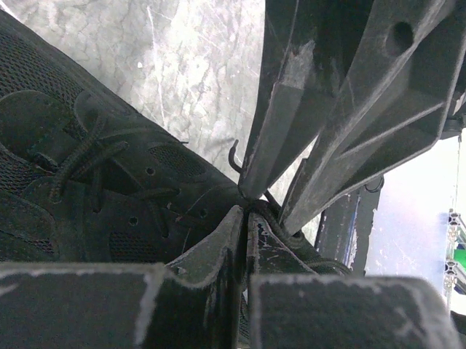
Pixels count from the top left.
Estimate how far the all-black knit sneaker sits to the left or right of the gripper tips. Looks like 6.6 cm to the left.
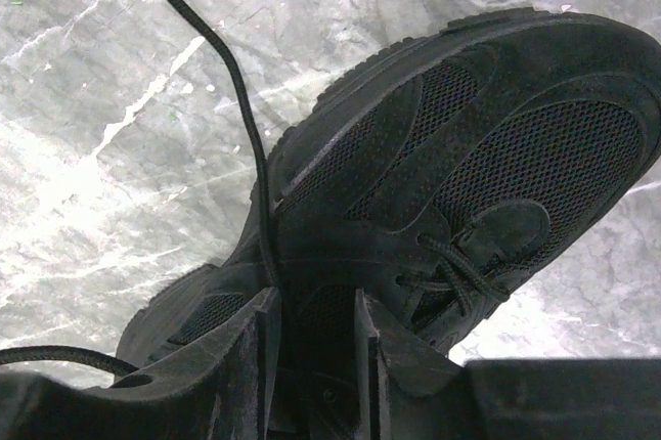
Estimate how far the all-black knit sneaker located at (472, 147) sits to the left or right of the gripper tips. Looks like 4.9 cm to the right.
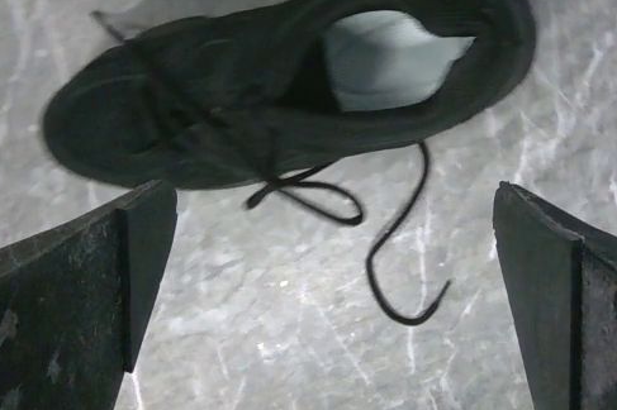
Estimate how far the shoe sits to the left or right of the gripper tips. Looks like 6.9 cm to the left.
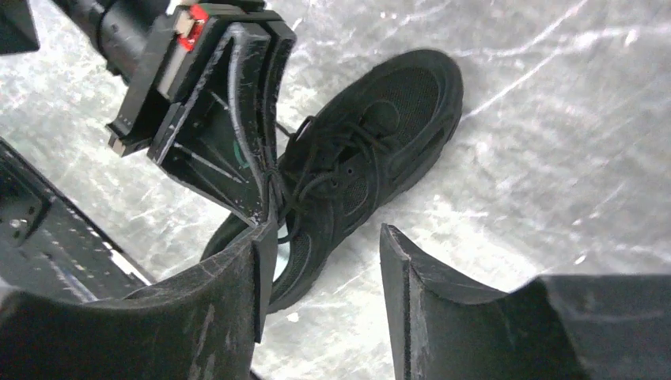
Estimate how far the shoe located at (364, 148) sits to the left or right of the gripper tips. Looks like 2.2 cm to the right.
